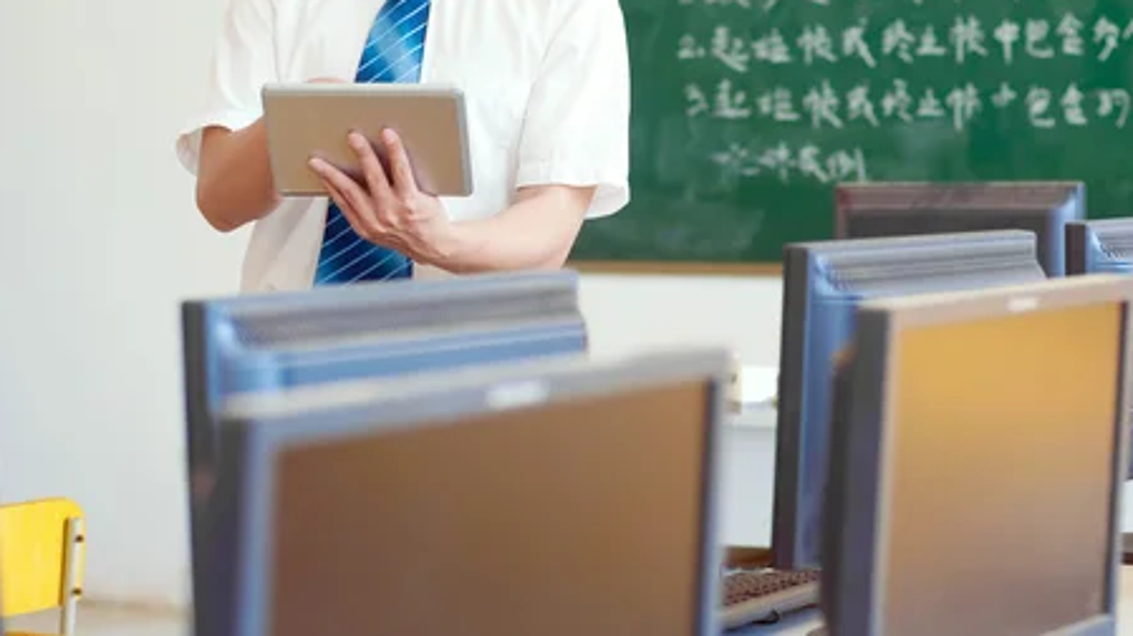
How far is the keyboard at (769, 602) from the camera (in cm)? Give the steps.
Edges: (721, 600), (819, 594)
Actual size ≈ 10.3 cm
Size in pixels = √((819 − 721)² + (600 − 594)²) = 98 px
Focal length ≈ 2010 px
Distance = focal length × actual size / size in pixels = 2010 × 10.3 / 98 = 211.3 cm
